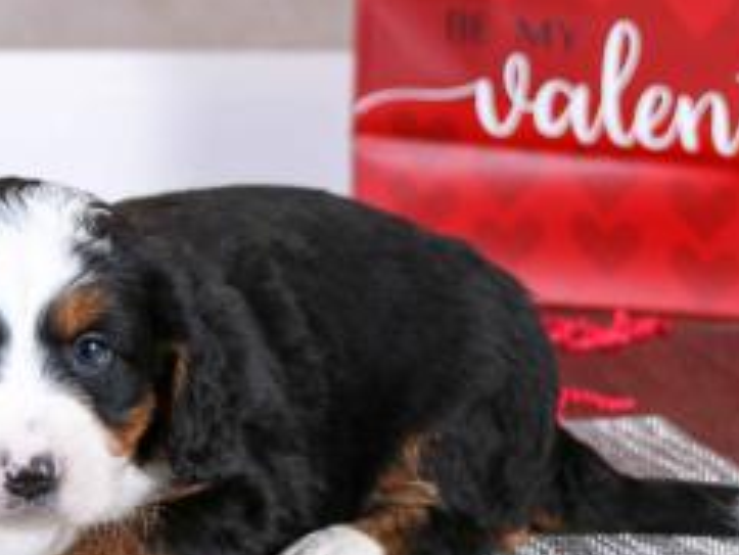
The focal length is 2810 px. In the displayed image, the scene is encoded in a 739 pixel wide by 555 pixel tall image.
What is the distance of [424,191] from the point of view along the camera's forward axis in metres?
3.45

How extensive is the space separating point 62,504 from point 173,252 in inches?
10.0

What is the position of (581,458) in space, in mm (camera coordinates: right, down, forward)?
(186, 159, 2496)

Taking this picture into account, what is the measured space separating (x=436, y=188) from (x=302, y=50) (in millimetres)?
493

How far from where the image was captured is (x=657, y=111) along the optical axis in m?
3.35

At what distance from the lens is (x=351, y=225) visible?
248cm

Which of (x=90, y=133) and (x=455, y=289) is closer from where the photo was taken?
(x=455, y=289)

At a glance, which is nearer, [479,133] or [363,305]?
[363,305]

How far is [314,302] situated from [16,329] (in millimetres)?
358

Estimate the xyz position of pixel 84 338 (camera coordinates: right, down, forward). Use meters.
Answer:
(-0.22, 0.05, 2.12)

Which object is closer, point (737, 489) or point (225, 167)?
point (737, 489)

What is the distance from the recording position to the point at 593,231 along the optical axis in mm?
3408

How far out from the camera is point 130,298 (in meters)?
2.14

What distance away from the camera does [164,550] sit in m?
2.18

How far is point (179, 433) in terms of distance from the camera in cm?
217

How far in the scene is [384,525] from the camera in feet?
7.63

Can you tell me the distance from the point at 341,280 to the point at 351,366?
0.10m

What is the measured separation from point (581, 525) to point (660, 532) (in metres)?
0.07

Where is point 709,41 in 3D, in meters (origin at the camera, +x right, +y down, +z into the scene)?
(0.40, -0.28, 3.32)

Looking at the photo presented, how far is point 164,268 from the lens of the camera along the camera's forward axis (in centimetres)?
219

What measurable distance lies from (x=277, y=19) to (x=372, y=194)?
481 mm
